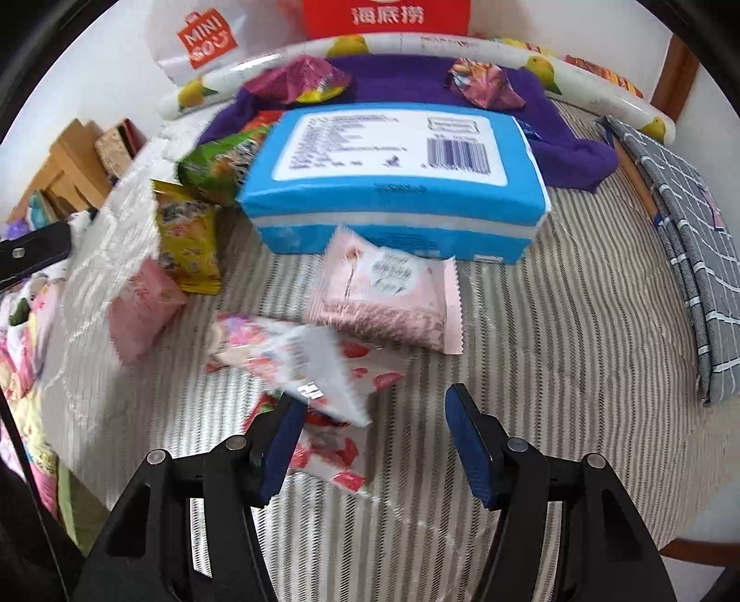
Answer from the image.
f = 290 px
In this image, is the pale pink wrapper narrower than 1 inch?
No
How long is the pale pink wrapper at its longest point?
About 3.1 inches
Which one is more in the foreground, the blue tissue pack or the pale pink wrapper?
The blue tissue pack
